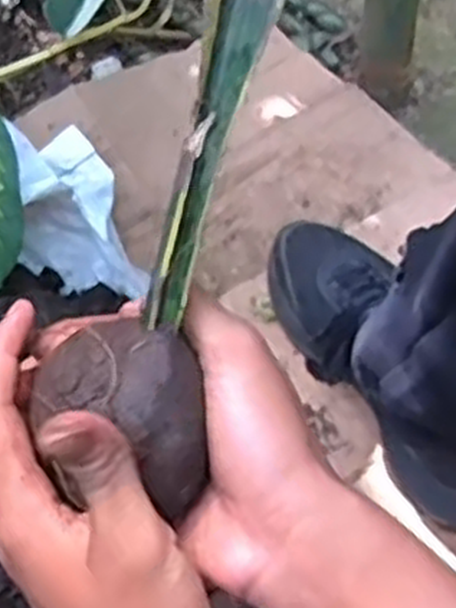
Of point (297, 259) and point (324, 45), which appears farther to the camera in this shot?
point (324, 45)

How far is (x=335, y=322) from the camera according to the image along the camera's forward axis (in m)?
0.703

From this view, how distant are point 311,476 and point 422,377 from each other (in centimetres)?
23.6

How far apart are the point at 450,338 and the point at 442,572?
0.214 metres

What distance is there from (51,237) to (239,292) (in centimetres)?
16.8

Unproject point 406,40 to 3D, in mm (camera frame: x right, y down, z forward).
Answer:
(162, -239, 842)

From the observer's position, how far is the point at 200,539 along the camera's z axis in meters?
0.341

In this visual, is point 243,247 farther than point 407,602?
Yes

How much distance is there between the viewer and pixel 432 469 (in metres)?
0.665

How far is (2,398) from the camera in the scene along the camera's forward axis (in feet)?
1.064

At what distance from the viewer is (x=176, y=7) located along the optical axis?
3.172ft

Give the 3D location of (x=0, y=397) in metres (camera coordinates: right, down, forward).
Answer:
(-0.079, 0.032, 0.324)

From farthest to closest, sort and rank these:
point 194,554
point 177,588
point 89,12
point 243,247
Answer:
point 243,247, point 89,12, point 194,554, point 177,588

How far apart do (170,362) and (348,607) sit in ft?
0.314

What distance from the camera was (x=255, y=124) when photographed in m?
0.880

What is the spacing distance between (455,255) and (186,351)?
0.641 ft

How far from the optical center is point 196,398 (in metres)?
0.332

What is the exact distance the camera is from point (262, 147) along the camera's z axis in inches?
34.00

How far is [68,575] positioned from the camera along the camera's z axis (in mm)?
304

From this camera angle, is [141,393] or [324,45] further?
[324,45]

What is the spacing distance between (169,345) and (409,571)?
0.345ft

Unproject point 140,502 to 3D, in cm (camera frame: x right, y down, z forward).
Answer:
(-2.8, 6.1, 29.8)

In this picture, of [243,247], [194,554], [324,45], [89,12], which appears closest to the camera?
[194,554]
